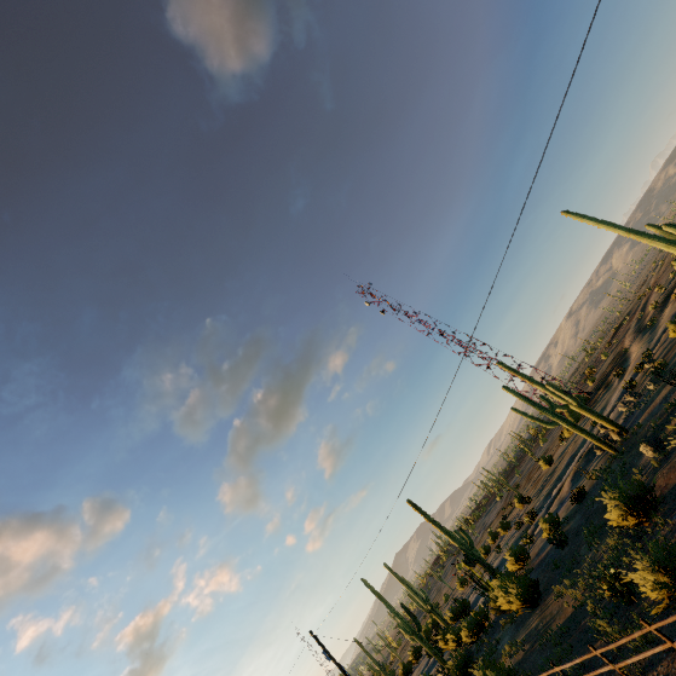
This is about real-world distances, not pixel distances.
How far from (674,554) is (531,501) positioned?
54.2m

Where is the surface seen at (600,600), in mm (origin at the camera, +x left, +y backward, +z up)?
(-10180, -15644, -10150)

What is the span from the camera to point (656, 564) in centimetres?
1086

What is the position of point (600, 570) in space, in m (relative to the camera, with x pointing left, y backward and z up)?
(-11.10, -17.03, -9.79)

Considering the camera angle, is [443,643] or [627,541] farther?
[443,643]

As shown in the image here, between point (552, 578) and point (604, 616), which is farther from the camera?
point (552, 578)

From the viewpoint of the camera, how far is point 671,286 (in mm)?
71707

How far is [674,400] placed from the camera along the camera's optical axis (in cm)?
2287

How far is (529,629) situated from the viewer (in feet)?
69.6

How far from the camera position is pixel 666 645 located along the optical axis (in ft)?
30.3

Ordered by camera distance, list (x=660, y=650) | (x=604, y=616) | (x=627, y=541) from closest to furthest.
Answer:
(x=660, y=650) → (x=604, y=616) → (x=627, y=541)

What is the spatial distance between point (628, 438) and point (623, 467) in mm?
4660

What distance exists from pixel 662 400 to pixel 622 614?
1829 centimetres

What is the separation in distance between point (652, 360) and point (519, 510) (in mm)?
39528

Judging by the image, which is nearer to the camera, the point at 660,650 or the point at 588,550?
the point at 660,650

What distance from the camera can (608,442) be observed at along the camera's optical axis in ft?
98.9

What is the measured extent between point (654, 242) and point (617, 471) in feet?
46.0

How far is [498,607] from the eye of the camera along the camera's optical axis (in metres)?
26.8

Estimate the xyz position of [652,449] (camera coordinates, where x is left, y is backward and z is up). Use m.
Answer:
(-15.93, -20.33, -5.60)

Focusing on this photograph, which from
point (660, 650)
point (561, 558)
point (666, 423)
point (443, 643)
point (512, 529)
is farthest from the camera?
point (512, 529)

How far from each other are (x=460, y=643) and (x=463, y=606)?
34.8 feet

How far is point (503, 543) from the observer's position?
54.5 metres

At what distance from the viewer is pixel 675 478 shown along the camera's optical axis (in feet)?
55.0
